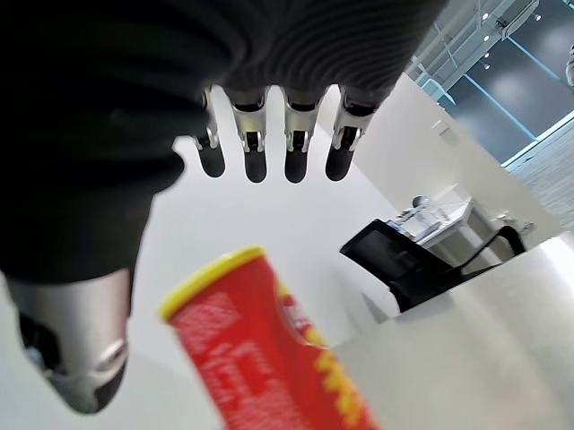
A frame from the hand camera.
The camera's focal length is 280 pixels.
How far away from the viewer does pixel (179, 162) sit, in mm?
It's roughly 62 mm from the lens.
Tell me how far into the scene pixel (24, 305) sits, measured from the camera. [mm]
It's about 58 mm away.
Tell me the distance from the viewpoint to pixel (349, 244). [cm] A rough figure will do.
114 cm from the camera.
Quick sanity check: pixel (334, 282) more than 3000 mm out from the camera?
No.
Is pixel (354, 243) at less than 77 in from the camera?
Yes.
